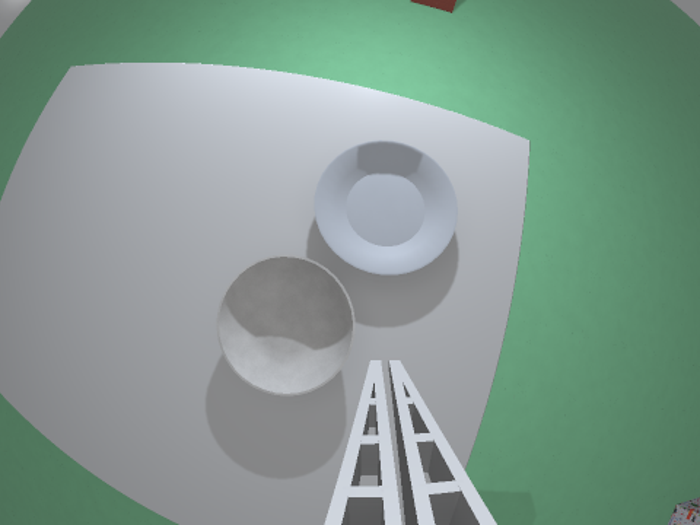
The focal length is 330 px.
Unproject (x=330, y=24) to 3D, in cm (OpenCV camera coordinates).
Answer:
(-10.2, -112.5, 128.1)

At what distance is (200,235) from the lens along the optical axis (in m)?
0.435

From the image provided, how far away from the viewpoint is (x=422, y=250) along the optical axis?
419 millimetres

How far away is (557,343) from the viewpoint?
3.318ft

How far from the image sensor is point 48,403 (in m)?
0.376

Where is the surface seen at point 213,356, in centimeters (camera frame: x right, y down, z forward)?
(-18.2, 12.5, 40.3)

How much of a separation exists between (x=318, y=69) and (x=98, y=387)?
132.6 cm

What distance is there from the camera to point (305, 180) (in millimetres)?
451

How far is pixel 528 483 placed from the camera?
2.978ft

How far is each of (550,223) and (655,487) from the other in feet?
4.940

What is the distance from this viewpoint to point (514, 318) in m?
1.029

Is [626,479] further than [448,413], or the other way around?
[626,479]

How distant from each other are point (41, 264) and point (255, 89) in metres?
0.508

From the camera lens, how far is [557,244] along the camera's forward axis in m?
1.083

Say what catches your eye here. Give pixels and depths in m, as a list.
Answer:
- bowl [286,325]: 0.409 m
- plate [385,207]: 0.440 m

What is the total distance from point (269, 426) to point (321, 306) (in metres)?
0.175

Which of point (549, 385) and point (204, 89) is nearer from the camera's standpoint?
point (204, 89)
